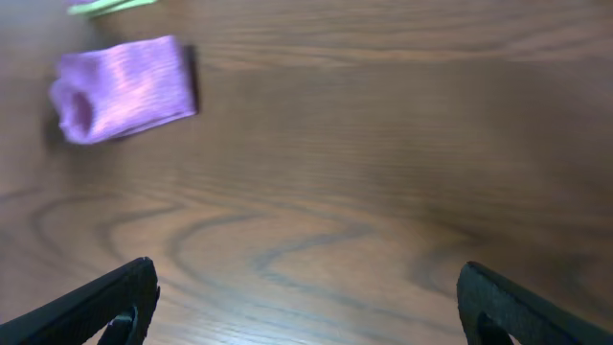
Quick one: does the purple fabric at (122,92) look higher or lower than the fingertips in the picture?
higher
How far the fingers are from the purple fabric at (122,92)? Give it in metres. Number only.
0.378
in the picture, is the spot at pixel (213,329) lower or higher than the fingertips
lower
